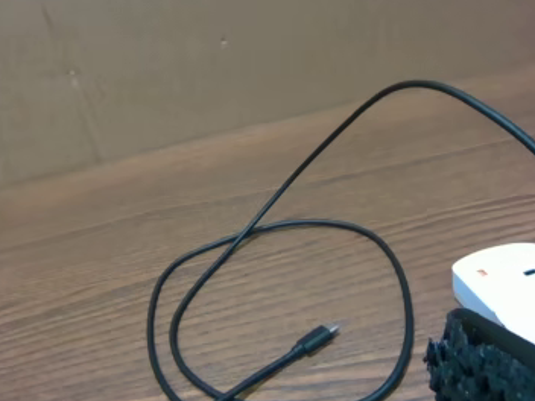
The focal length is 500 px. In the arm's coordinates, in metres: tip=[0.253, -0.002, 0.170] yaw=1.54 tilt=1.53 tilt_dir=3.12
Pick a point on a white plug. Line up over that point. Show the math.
White plug: at (523, 284)
Spot straight below the gripper: below the picture
Error right in the picture: about 0.144 m
Error up in the picture: about 0.144 m
Picture right, in the arm's axes = (cos(yaw), sin(yaw)) = (cos(1.54), sin(1.54)) = (0.031, 1.000)
Picture up, in the arm's axes = (-sin(yaw), cos(yaw)) = (-1.000, 0.031)
Move = error right * picture right + error up * picture up = 0.144 * (0.031, 1.000) + 0.144 * (-1.000, 0.031) = (-0.140, 0.148) m
New position = tip + move = (0.253, -0.002) + (-0.140, 0.148) = (0.113, 0.146) m
Distance to move = sqrt((-0.140)^2 + 0.148^2) = 0.204 m
Already lined up (within 0.02 m)? 0.204 >= 0.02, so no
